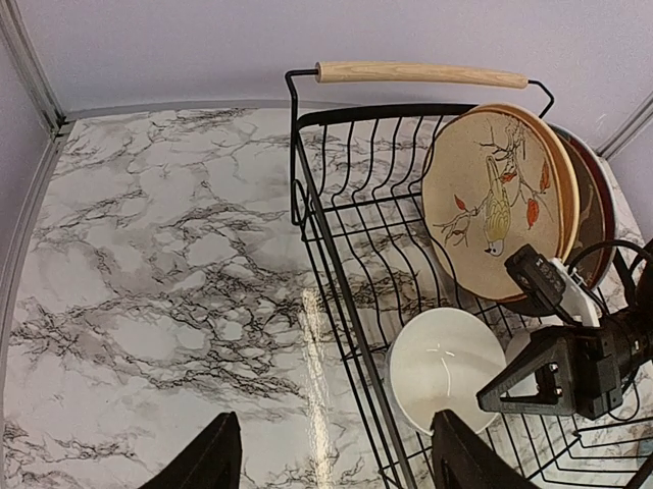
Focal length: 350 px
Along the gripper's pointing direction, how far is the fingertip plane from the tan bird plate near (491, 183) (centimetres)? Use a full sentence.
The approach-axis offset between the TCP and the tan bird plate near (491, 183) is 24.7cm.

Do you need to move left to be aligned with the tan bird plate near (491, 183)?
no

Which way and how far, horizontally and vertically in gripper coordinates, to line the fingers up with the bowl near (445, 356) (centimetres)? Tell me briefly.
Move the gripper 10.9cm right and 13.8cm down.

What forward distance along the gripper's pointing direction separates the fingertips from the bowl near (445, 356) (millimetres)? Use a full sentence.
The gripper's remaining advance to be level with the bowl near (445, 356) is 187mm.

